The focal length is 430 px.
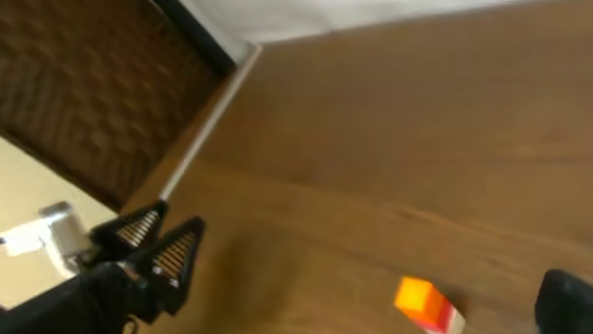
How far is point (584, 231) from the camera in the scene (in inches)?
14.20

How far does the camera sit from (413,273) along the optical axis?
437 mm

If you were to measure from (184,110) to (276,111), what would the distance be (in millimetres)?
417

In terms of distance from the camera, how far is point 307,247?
55.2 centimetres

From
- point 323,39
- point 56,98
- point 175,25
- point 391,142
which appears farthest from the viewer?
point 175,25

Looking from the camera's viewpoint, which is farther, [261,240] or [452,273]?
[261,240]

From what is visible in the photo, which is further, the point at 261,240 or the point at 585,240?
the point at 261,240

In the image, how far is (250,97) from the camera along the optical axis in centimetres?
91.3

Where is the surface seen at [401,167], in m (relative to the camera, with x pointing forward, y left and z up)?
(0.536, -0.134, -0.001)

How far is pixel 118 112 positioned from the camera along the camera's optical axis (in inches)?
41.06

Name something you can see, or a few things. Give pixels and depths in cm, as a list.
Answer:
- dark brown woven panel (30, 11): 91.6 cm
- white strip (214, 119): 94.9 cm

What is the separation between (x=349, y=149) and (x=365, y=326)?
0.264 metres

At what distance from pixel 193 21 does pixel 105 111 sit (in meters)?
0.309

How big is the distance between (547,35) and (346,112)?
29.8cm

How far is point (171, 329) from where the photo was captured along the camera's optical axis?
0.618 m

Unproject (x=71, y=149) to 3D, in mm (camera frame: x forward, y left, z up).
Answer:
(995, 502, 40)

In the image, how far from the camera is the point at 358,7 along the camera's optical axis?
82.6 cm

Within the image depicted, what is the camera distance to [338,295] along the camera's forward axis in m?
0.478
